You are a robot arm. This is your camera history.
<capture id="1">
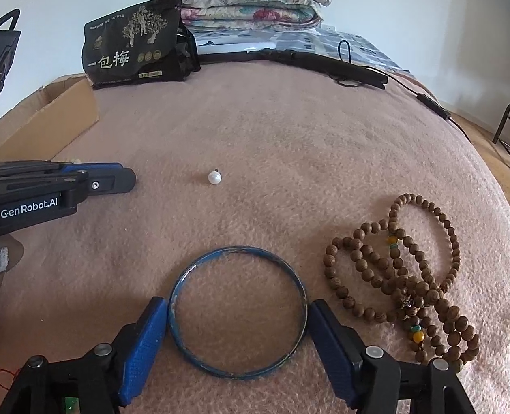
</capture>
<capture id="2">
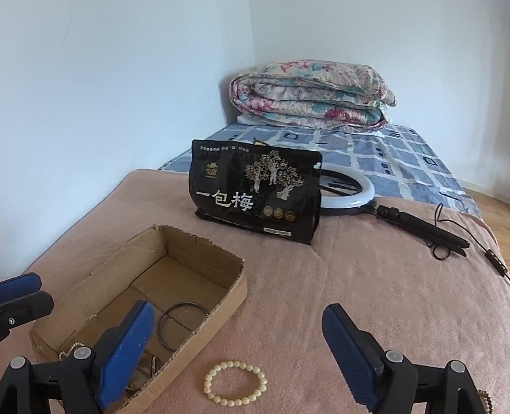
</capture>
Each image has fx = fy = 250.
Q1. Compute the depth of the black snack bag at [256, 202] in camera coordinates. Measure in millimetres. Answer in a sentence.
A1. It's roughly 416 millimeters from the lens.

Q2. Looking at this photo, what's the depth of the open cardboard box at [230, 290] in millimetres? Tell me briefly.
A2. Approximately 249 millimeters.

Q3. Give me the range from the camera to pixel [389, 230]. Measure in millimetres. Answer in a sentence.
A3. That's 430 millimeters.

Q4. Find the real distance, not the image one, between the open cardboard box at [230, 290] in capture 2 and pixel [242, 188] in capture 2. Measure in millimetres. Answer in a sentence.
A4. They're about 211 millimeters apart.

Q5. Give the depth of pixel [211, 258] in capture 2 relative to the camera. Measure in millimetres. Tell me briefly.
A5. Somewhere near 320 millimeters.

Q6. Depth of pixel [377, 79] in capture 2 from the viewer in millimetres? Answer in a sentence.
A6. It's roughly 861 millimeters from the lens.

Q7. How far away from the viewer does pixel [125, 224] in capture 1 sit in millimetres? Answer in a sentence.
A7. It's 148 millimeters away.

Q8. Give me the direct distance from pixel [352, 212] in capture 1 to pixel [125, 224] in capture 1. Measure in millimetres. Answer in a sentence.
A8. That's roughly 148 millimeters.

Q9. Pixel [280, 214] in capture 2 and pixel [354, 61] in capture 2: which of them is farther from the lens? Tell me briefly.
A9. Farther: pixel [354, 61] in capture 2

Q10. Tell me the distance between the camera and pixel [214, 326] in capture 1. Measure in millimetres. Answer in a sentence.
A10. It's roughly 107 millimeters from the lens.

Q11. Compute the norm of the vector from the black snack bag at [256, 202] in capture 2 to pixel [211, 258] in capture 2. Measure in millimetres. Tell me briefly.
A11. approx 136 millimeters

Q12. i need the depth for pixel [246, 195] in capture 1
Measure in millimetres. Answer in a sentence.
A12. The camera is 164 millimeters from pixel [246, 195] in capture 1.

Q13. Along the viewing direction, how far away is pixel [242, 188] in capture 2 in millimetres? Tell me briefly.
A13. Roughly 422 millimeters from the viewpoint.

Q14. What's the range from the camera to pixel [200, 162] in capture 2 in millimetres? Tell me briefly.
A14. Depth: 441 millimeters.

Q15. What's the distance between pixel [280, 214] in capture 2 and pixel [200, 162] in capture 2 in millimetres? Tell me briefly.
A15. Estimated: 172 millimeters.

